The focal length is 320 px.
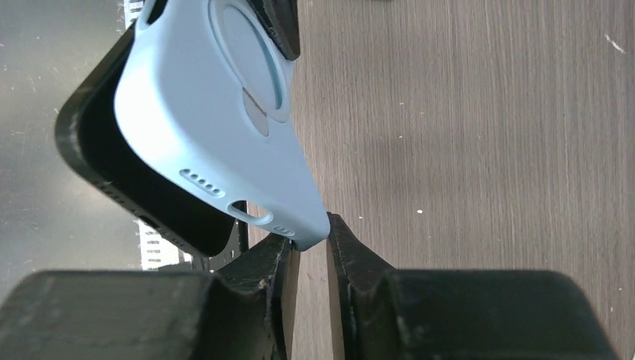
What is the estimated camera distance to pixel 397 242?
0.34 m

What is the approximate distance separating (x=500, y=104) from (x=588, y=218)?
0.462 ft

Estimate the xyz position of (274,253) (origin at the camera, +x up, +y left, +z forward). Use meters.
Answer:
(-0.021, 0.013, 0.092)

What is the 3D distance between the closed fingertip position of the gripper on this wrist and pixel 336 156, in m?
0.21

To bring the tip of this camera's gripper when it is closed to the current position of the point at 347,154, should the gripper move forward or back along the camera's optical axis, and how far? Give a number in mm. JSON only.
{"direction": "forward", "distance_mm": 200}

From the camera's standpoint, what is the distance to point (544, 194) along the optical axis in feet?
1.05

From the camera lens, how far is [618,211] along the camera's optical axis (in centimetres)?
31.1

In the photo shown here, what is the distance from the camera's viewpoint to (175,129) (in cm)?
7.7

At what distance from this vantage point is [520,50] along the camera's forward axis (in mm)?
317

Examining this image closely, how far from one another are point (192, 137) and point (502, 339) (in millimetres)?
73

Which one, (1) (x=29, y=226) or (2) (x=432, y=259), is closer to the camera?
(2) (x=432, y=259)

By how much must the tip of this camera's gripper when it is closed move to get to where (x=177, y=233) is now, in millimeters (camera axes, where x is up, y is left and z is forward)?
(0, 43, -44)

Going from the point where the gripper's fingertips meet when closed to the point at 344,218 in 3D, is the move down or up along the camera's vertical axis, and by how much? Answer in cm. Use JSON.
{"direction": "down", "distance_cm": 2.4}

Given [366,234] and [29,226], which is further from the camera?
[29,226]

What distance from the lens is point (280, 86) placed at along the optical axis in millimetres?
149

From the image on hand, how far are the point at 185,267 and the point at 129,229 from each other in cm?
8.4

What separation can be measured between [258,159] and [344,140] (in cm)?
25.6

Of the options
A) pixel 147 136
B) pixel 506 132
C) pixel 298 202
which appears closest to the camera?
pixel 147 136

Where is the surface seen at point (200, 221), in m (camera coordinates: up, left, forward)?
(-0.014, 0.042, 0.113)

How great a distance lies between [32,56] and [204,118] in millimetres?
474

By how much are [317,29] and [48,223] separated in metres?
0.41

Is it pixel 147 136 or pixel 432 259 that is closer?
pixel 147 136

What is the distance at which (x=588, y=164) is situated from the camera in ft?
1.03

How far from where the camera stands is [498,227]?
0.33 m

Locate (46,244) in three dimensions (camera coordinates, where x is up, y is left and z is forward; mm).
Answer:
(-82, 350, 410)

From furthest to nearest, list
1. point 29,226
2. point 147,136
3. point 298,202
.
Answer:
point 29,226 → point 298,202 → point 147,136

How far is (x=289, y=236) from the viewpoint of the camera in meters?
0.11
